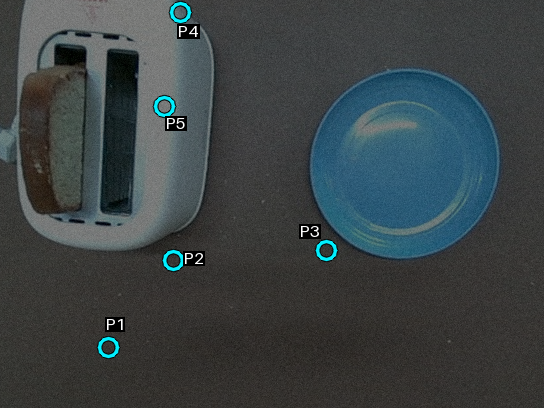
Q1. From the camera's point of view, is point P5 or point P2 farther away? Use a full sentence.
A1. When point P2 and point P5 are compared by camera distance, the farther is point P2.

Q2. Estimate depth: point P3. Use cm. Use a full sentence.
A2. Point P3 lies at roughly 57.8 centimeters from the camera.

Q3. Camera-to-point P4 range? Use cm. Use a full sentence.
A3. From the look of it, point P4 is 42.8 centimeters from the camera.

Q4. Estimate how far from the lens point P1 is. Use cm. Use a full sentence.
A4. From where the picture was taken, point P1 is about 60.0 centimeters away.

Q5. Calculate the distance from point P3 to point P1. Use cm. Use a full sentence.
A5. The distance of point P3 from point P1 is about 28.3 centimeters.

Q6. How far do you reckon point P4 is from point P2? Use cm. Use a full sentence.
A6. The vector from point P4 to point P2 has a length of 27.4 centimeters.

